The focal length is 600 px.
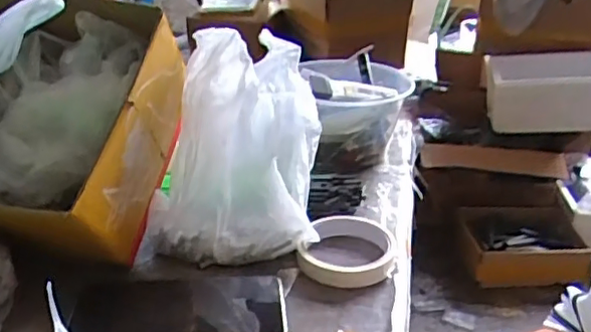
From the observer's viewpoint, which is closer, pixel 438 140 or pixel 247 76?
pixel 247 76

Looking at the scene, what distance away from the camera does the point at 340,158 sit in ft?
2.256

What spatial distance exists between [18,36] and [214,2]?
1.399 metres

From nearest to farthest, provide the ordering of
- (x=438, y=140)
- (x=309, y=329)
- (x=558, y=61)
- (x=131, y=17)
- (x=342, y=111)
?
(x=309, y=329) → (x=131, y=17) → (x=342, y=111) → (x=558, y=61) → (x=438, y=140)

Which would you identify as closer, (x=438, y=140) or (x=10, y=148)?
(x=10, y=148)

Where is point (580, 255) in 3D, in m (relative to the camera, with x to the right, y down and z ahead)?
(0.756, 0.236, 1.593)

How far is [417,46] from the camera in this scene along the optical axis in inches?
77.31

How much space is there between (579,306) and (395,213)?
0.954 ft

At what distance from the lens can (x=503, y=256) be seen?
5.212ft

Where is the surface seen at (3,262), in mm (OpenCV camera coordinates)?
(-225, 74, 462)

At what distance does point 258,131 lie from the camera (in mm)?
563

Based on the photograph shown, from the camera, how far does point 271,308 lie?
2.227 feet

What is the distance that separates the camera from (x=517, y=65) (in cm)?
155.0

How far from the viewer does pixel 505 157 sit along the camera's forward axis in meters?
1.643

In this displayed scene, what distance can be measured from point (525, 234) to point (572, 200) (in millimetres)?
176

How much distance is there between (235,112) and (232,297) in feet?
0.745

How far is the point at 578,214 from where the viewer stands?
1.655 metres

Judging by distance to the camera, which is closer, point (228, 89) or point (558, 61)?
point (228, 89)

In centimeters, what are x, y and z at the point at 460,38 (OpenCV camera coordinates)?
(56.0, -43.1, 203.4)

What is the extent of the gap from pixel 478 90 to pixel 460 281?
0.557 metres

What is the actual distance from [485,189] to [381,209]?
48.74 inches

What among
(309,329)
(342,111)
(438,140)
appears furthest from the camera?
(438,140)

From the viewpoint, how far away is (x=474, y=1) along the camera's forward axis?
94.23 inches
